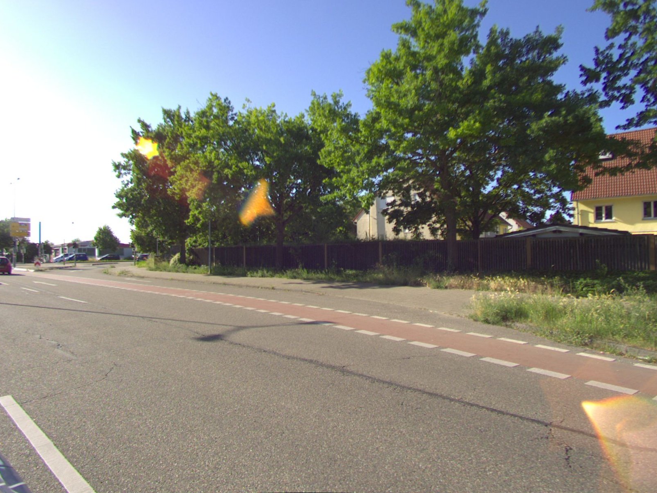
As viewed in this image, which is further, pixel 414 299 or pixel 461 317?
pixel 414 299

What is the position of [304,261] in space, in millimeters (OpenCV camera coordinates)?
(-1638, 934, 26904)

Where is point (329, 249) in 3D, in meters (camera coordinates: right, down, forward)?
(0.04, 0.18, 25.48)

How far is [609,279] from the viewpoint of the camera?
46.6 feet

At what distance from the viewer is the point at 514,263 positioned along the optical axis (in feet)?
59.1

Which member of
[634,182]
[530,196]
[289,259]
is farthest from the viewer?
[634,182]

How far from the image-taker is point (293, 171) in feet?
70.3

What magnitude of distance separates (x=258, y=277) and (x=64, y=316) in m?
15.6

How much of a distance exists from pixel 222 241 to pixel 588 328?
32433 millimetres

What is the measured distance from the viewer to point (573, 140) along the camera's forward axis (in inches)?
533

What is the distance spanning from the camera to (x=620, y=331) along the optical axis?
7581 mm

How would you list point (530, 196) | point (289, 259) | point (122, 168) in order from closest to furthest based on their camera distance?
1. point (530, 196)
2. point (289, 259)
3. point (122, 168)

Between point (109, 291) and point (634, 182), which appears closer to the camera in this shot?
point (109, 291)

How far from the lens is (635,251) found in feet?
50.9

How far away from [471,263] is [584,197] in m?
16.5

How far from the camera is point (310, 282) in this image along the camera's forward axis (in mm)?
21413

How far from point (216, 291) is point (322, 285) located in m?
4.83

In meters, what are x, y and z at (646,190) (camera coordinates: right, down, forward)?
(21.58, -3.74, 28.93)

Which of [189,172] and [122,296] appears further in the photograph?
[189,172]

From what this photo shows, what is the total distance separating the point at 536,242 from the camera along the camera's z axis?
17528 mm

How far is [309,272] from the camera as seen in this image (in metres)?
24.7

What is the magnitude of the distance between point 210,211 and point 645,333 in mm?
21214

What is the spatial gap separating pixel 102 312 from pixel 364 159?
10495 mm
